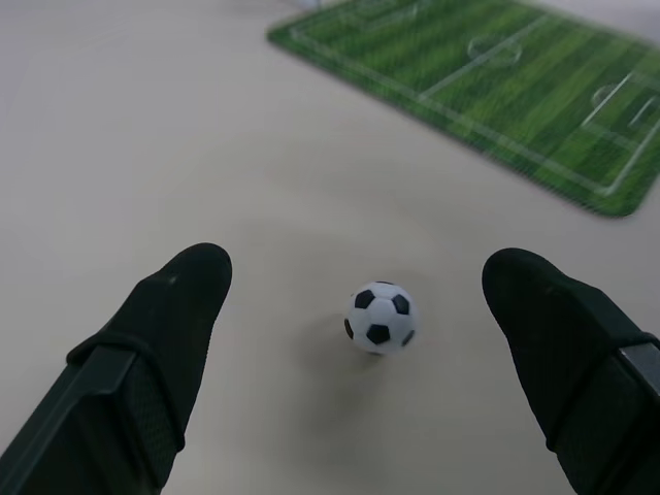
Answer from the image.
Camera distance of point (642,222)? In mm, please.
170 mm

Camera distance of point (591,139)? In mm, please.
206 mm

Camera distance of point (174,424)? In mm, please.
71 mm

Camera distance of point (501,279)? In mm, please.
98 mm

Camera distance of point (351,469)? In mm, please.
104 mm

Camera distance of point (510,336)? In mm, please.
93 mm

